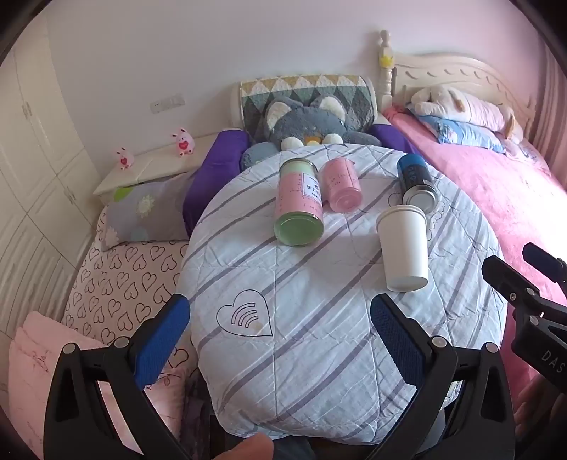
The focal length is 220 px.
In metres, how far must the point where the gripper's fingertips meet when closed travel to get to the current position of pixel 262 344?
0.13

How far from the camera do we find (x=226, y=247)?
314 mm

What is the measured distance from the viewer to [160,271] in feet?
2.71

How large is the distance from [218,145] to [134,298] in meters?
0.77

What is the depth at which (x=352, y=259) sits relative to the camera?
280mm

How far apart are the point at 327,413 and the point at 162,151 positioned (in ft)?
5.05

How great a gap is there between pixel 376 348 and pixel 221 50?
137.0 cm

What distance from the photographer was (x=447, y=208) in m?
0.32

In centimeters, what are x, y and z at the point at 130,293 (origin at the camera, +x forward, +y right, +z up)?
(76.7, -65.0, -26.6)

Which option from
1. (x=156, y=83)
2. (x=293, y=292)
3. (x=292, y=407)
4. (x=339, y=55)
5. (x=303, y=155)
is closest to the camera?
(x=292, y=407)

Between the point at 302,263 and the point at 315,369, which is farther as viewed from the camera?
the point at 302,263

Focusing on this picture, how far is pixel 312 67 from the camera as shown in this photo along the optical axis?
92.9 centimetres

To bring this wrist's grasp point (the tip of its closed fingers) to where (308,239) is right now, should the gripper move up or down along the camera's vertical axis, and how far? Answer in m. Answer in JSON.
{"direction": "up", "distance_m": 0.027}

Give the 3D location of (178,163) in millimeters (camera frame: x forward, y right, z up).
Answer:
(1073, -555, 386)

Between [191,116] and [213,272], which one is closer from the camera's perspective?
[213,272]

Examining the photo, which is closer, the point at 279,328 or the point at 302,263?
the point at 279,328

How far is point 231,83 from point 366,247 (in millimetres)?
1198

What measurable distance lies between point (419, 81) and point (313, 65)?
65.0 cm

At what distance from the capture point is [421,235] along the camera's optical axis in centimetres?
22.5

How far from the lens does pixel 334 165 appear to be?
32.4cm

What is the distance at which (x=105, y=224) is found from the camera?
3.130ft

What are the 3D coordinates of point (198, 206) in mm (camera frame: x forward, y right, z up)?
(651, -251, 84)

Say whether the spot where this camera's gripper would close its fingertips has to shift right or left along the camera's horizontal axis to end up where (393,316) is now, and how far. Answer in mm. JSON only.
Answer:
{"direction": "right", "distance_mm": 52}

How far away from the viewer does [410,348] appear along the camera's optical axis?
6.6 cm

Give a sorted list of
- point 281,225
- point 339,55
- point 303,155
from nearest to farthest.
point 281,225, point 303,155, point 339,55

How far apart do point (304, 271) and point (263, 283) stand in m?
0.06

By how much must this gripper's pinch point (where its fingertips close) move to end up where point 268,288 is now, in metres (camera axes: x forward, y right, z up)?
(0.135, -0.012, -0.034)
